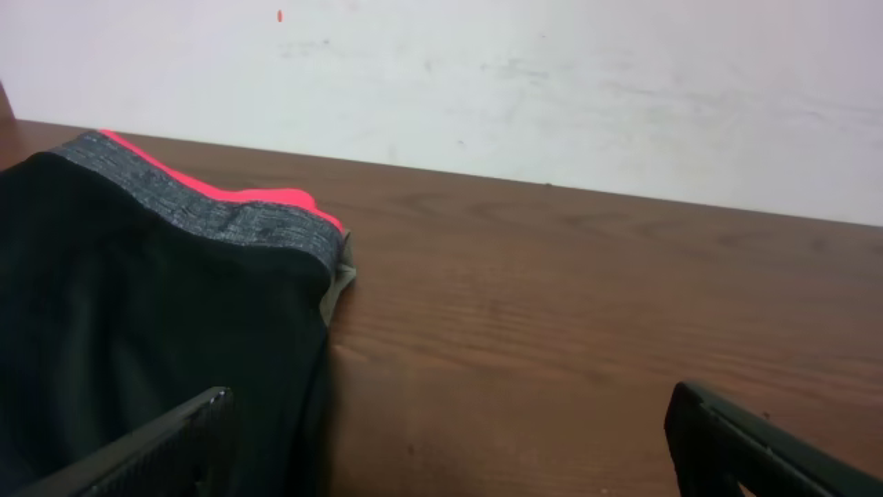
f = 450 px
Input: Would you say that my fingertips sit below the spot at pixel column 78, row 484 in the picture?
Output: No.
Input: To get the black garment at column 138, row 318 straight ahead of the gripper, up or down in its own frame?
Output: To aim directly at the black garment at column 138, row 318, the end effector must shift, in its own frame, down.
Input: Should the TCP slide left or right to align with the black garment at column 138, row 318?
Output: To reach the black garment at column 138, row 318, the hand has to go left.
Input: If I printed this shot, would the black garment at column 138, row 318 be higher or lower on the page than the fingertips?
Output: In the shot, the black garment at column 138, row 318 appears higher than the fingertips.
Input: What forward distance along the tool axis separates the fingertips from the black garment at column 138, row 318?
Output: Along the gripper's pointing direction, the black garment at column 138, row 318 lies ahead of the fingertips by 0.093 meters.
